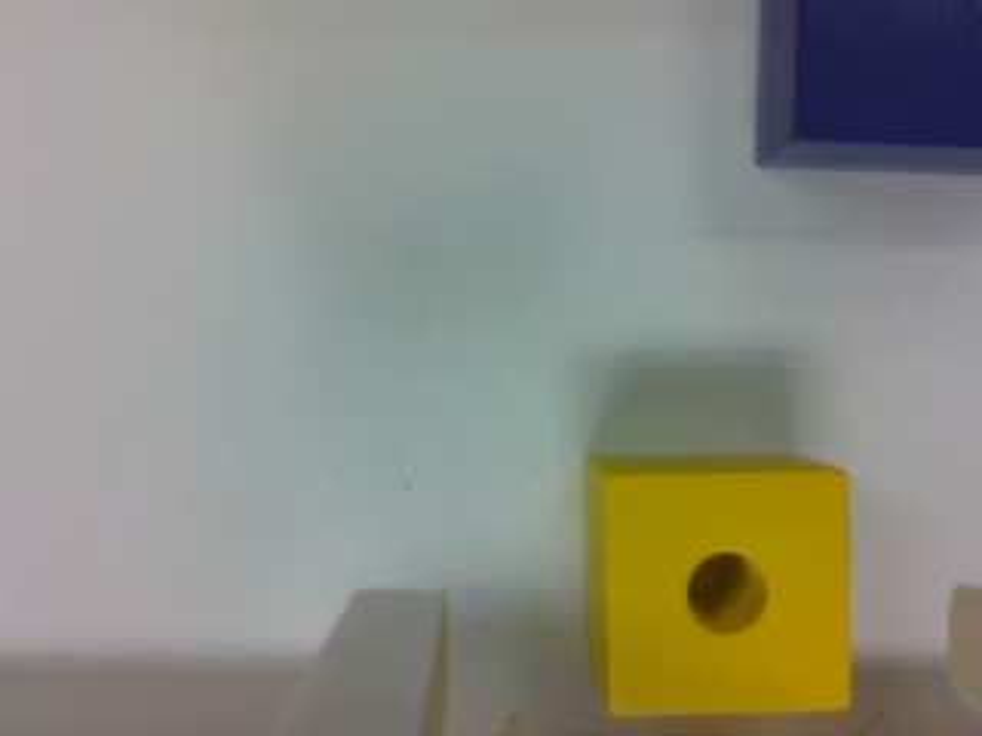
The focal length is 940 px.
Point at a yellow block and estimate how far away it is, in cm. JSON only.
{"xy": [722, 553], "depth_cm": 20.9}
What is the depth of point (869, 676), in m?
0.23
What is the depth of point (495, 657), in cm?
22.3
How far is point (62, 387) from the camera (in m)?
0.22
